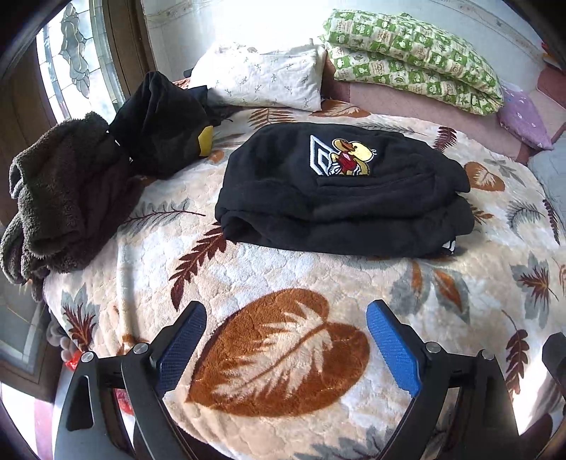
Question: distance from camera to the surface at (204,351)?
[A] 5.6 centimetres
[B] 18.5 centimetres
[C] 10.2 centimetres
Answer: B

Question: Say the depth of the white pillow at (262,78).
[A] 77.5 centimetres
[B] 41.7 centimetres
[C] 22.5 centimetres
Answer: B

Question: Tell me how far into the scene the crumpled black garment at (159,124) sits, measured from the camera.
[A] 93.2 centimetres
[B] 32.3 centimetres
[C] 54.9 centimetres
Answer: B

